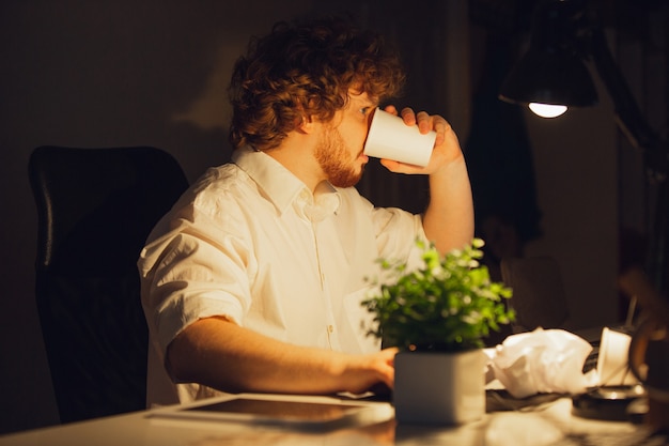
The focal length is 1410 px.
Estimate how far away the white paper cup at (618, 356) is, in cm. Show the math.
Opposite edges: (607, 327), (607, 385)
Physical span ≈ 7.0 cm
Span in pixels = 385 - 327 = 58 px
Depth = focal length × physical span / span in pixels = 1410 × 7.0 / 58 = 170.2 cm
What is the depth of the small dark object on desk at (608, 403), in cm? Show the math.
Opposite edges: (573, 396), (644, 396)
Physical span ≈ 7.6 cm
Span in pixels = 644 - 573 = 71 px
Depth = focal length × physical span / span in pixels = 1410 × 7.6 / 71 = 150.9 cm
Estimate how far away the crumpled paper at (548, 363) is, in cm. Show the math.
Opposite edges: (487, 363), (589, 354)
Physical span ≈ 12.1 cm
Span in pixels = √((589 - 487)² + (363 - 354)²) = 102 px
Depth = focal length × physical span / span in pixels = 1410 × 12.1 / 102 = 167.3 cm
